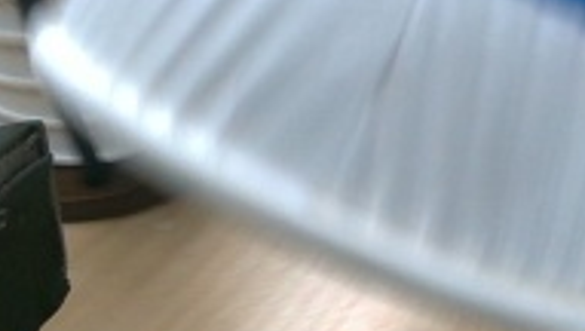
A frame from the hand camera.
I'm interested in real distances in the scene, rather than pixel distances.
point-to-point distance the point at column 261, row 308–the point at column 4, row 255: 11.2 cm
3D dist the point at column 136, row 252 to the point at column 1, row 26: 7.1 cm
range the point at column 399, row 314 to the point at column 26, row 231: 12.0 cm
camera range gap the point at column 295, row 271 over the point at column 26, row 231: 10.9 cm
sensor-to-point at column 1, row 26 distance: 17.1 cm
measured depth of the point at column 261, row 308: 18.4 cm
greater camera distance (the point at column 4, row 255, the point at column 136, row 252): The point at column 136, row 252
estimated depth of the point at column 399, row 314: 18.0 cm
